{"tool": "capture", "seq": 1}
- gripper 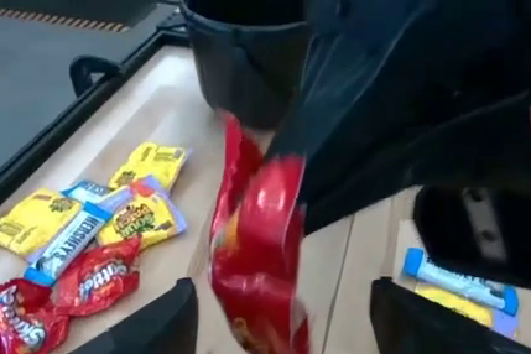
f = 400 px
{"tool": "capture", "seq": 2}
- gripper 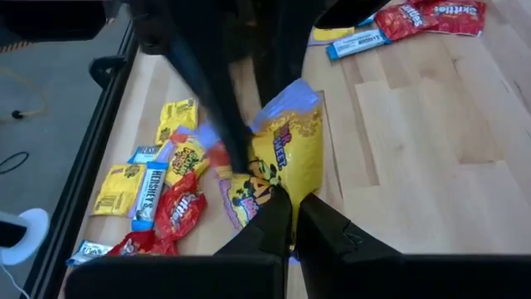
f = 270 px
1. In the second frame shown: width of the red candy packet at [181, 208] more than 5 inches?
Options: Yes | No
No
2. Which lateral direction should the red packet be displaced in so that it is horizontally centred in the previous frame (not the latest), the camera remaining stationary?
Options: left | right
right
